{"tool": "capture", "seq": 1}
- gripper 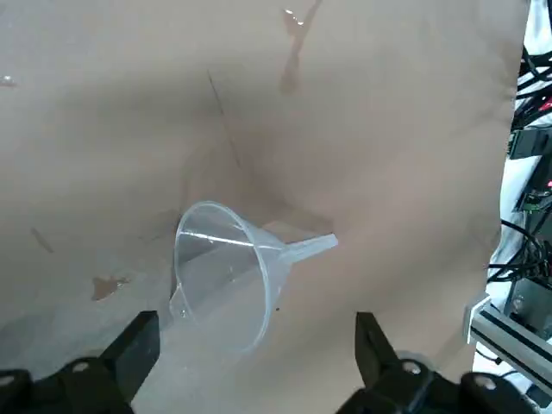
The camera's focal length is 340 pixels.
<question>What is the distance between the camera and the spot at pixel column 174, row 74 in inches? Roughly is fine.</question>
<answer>Around 7 in.</answer>
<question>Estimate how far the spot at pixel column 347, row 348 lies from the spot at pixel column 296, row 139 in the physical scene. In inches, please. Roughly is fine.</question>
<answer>About 10 in, straight-line.</answer>
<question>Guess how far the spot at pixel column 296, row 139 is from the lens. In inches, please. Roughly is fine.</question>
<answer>Approximately 9 in.</answer>
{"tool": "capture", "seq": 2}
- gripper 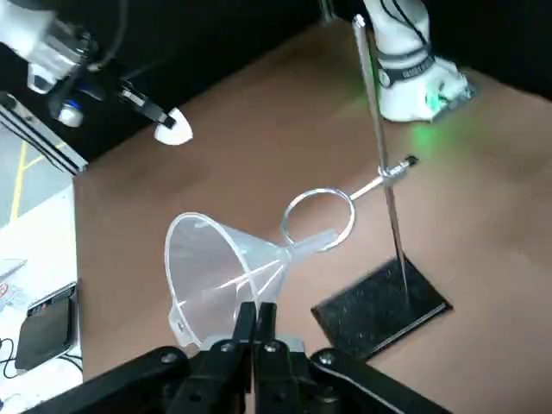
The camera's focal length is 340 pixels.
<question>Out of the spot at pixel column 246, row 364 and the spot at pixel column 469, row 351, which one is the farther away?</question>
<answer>The spot at pixel column 469, row 351 is further away.</answer>
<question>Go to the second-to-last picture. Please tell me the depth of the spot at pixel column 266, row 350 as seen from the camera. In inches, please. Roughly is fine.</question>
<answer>It's roughly 12 in from the lens.</answer>
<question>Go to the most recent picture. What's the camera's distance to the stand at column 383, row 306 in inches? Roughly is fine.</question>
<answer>The camera is 23 in from the stand at column 383, row 306.</answer>
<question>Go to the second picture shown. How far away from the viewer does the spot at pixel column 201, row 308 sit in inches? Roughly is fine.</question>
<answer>9 in, roughly.</answer>
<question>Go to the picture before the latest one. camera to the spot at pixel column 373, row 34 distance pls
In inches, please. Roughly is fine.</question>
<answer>It's about 9 in away.</answer>
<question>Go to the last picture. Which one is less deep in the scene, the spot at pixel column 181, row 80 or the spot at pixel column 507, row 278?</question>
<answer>Should be the spot at pixel column 507, row 278.</answer>
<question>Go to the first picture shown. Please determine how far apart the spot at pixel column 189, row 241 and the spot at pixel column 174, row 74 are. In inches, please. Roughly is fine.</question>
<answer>Roughly 4 in.</answer>
